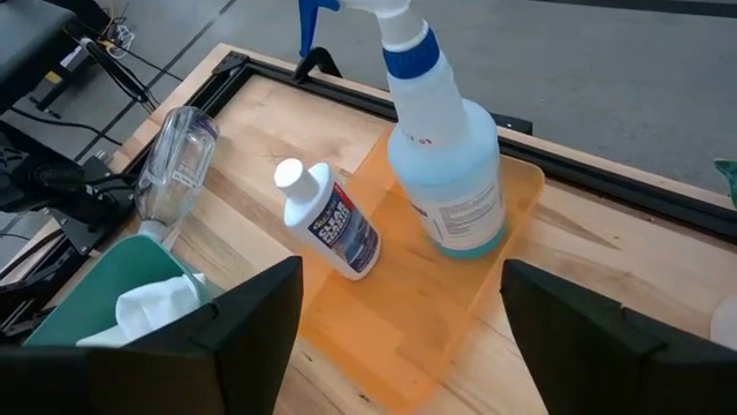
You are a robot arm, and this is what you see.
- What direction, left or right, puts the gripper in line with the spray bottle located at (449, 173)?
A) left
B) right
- B)
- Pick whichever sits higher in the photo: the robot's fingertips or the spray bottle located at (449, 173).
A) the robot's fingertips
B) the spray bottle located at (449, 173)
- B)
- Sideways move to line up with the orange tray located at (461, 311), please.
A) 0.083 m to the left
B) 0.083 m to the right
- B)
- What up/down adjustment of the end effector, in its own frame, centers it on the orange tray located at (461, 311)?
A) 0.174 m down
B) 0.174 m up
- A)
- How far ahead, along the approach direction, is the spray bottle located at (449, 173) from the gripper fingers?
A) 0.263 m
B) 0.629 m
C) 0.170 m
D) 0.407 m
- C)
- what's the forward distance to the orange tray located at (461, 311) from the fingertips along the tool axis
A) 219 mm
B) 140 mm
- A)
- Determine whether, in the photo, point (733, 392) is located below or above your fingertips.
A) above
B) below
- B)
